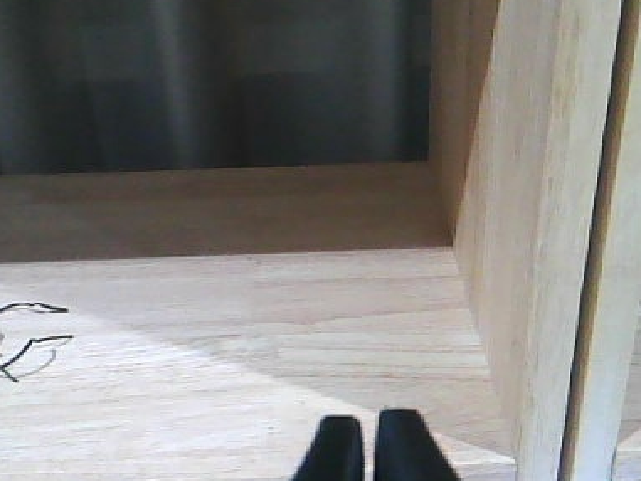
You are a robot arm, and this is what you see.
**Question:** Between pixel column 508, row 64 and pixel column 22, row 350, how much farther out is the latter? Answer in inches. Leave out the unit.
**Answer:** 3.6

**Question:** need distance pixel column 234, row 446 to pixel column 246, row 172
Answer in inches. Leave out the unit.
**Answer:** 11.3

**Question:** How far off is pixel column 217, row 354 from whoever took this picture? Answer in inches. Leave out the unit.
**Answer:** 15.6

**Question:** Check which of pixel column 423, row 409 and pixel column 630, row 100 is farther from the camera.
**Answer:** pixel column 423, row 409

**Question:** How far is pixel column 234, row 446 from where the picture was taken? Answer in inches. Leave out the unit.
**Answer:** 13.4

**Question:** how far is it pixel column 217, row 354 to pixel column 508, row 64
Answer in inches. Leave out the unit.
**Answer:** 7.5

